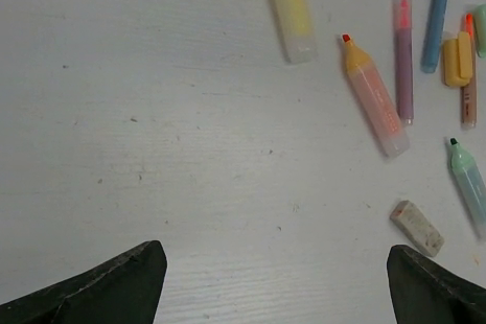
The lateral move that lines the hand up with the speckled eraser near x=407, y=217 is ten centimetres right.
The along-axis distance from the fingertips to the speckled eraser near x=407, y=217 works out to thirteen centimetres.
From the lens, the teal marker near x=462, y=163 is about thirty-seven centimetres away.
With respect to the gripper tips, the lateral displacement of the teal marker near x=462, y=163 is sixteen centimetres right.
